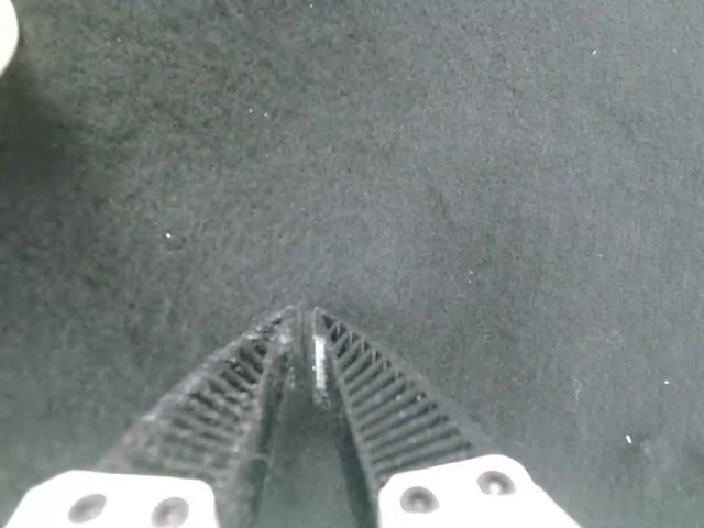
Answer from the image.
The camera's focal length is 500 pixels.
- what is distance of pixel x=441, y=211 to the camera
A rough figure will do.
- Approximately 17 cm.
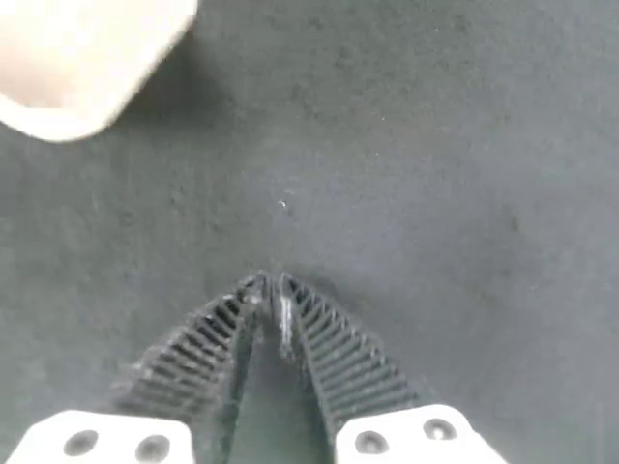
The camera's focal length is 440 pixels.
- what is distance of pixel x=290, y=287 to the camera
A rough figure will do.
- Approximately 13 cm.
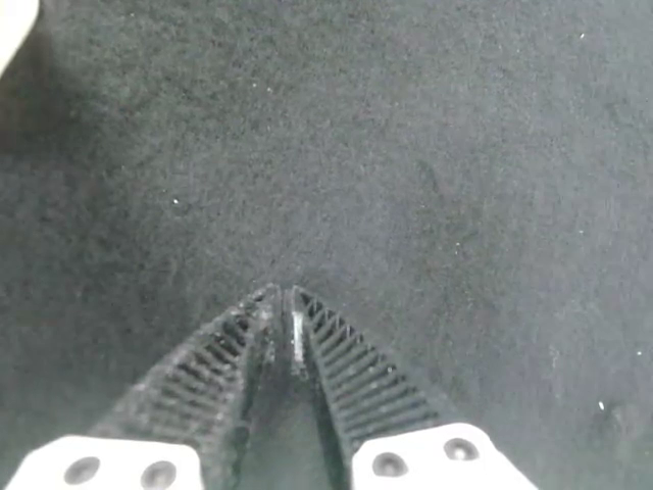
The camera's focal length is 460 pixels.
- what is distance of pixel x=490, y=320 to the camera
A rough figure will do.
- Approximately 17 cm.
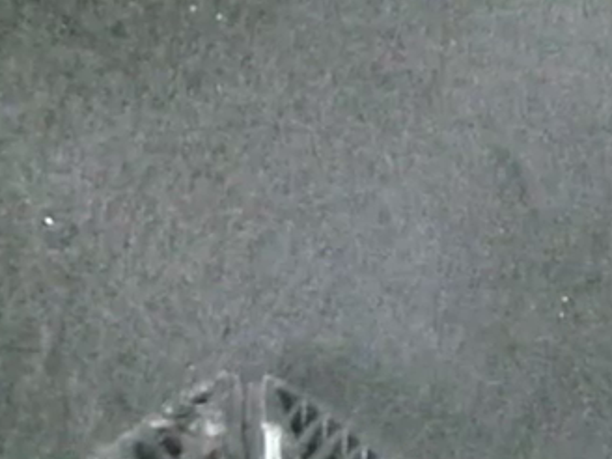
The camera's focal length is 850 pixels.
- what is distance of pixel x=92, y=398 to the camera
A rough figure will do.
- Approximately 14 cm.
